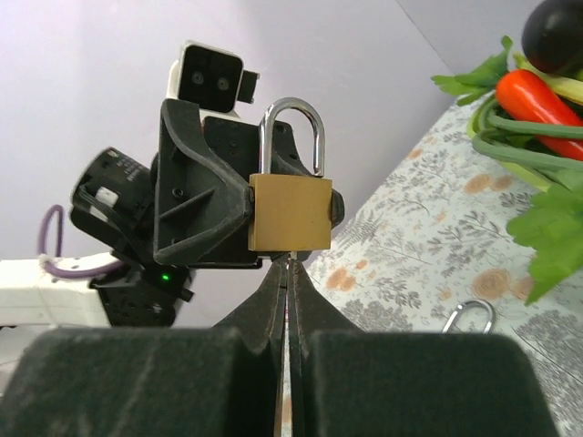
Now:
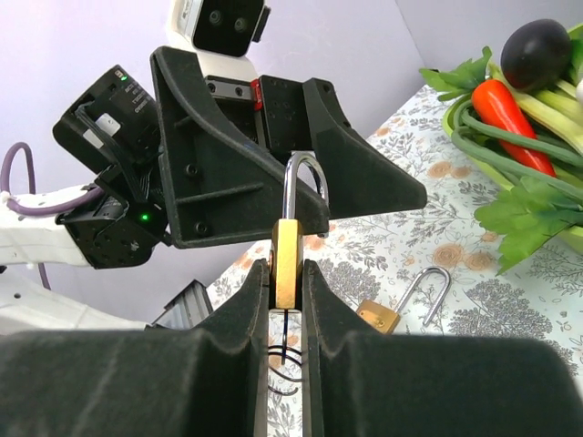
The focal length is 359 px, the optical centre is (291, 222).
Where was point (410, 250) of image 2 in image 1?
[446, 282]
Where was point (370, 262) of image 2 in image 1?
[401, 300]
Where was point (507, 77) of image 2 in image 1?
[533, 63]
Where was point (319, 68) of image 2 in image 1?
[337, 99]
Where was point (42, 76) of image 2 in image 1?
[74, 147]
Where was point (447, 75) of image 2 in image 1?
[465, 76]
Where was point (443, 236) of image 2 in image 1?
[484, 260]
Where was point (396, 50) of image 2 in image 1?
[420, 68]
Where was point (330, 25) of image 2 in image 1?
[342, 56]
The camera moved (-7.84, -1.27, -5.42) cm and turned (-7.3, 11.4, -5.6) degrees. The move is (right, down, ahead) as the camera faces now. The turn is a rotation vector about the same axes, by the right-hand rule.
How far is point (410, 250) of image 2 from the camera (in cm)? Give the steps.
Match in image 1: (446, 282)
Lens distortion: small
With the camera's turn undone = (446, 282) rotated by (7.3, -11.4, 5.6) degrees = (362, 244)
Shift in x = 362 - 410 = -48 px
Pixels from centre = 362 - 291 = 71 px
Depth = (focal length × move right - pixels from centre × move ahead) / shift = (359 × (-7.84) - 71 × (-5.42)) / (-48) = (-2814.56 - (-384.82)) / (-48) = -2429.74 / (-48) = 50.6 cm
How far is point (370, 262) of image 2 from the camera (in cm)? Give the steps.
Match in image 1: (401, 300)
Lens distortion: small
With the camera's turn undone = (401, 300) rotated by (7.3, -11.4, 5.6) degrees = (320, 257)
Shift in x = 320 - 370 = -50 px
Pixels from centre = 320 - 291 = 29 px
Depth = (focal length × move right - pixels from centre × move ahead) / shift = (359 × (-7.84) - 29 × (-5.42)) / (-50) = (-2814.56 - (-157.18)) / (-50) = -2657.38 / (-50) = 53.1 cm
